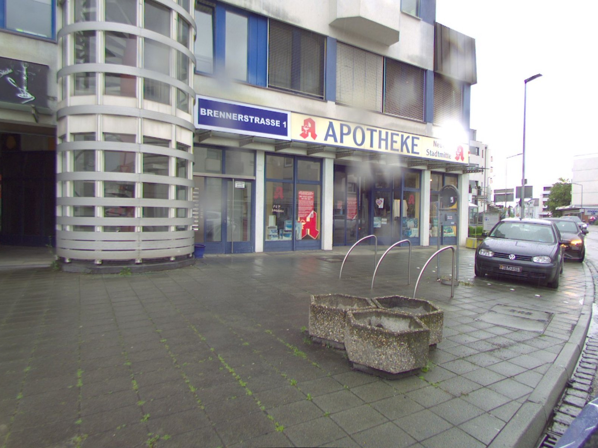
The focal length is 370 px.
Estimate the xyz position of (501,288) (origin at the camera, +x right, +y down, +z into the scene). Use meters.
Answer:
(4.15, 1.26, 7.59)

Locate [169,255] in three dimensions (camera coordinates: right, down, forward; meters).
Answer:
(-2.75, 0.64, 7.96)

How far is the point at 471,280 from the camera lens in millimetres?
7971

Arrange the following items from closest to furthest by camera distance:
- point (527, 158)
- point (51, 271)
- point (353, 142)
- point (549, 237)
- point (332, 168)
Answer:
1. point (51, 271)
2. point (549, 237)
3. point (353, 142)
4. point (332, 168)
5. point (527, 158)

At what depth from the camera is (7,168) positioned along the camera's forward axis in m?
13.4

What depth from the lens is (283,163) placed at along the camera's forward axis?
1428cm

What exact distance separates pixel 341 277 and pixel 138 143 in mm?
4890

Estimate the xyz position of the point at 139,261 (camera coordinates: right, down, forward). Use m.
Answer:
(-3.24, 0.72, 7.58)

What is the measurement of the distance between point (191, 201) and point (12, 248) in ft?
21.6

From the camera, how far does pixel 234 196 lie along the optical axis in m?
12.6

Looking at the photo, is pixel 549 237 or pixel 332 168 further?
pixel 332 168

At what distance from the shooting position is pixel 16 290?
5.81 metres

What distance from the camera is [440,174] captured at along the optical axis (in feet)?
56.0

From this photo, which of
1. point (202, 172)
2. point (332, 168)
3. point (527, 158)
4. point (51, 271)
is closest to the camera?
point (51, 271)

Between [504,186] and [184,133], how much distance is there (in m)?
45.0

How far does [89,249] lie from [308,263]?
16.1 ft

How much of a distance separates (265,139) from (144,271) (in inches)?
214

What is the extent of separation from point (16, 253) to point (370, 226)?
11847 mm

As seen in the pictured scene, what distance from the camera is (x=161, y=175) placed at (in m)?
7.74

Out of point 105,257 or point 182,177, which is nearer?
point 105,257

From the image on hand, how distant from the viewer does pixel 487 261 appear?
329 inches

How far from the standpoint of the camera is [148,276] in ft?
24.1
